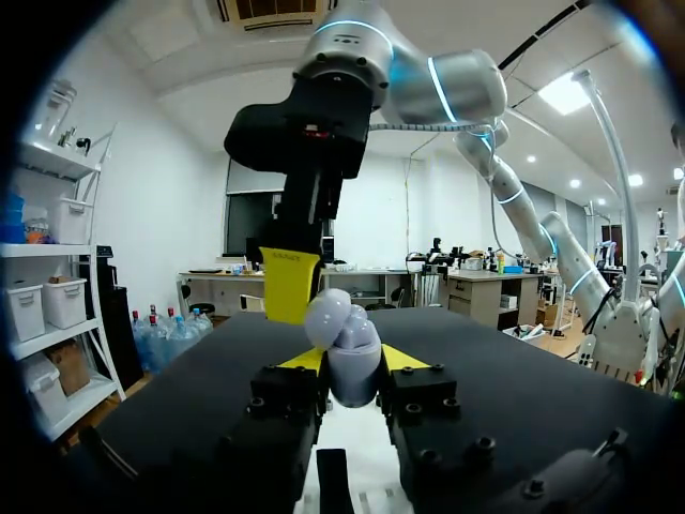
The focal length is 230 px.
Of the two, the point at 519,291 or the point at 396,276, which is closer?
the point at 519,291

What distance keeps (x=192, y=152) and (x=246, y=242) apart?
141.3 cm

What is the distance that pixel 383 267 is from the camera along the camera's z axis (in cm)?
295.5

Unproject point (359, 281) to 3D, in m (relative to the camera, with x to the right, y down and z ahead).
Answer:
(0.078, 0.249, 2.880)

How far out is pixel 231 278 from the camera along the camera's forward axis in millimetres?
2029

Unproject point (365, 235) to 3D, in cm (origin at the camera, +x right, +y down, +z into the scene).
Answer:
(16.4, -34.9, 295.4)

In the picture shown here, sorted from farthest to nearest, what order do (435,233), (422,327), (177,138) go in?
(435,233), (177,138), (422,327)

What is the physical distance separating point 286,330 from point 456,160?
345.5 cm

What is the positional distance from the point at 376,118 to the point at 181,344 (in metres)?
2.784

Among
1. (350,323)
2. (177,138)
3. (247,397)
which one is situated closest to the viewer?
(350,323)

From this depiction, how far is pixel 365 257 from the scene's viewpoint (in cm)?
294.3

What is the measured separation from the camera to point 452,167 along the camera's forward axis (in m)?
2.934

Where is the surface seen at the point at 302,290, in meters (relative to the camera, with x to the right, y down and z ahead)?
(-0.023, 0.013, 0.099)

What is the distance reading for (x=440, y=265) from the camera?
83.64 inches

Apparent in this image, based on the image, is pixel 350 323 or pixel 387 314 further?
pixel 387 314

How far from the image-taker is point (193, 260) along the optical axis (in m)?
2.334

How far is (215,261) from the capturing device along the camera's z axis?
271.4 cm

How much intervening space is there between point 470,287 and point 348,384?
190.2 centimetres

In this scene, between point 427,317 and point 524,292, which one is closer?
point 427,317

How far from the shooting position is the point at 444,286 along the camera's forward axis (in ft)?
7.070

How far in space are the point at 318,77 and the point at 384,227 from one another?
2890mm

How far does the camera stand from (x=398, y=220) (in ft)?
9.857
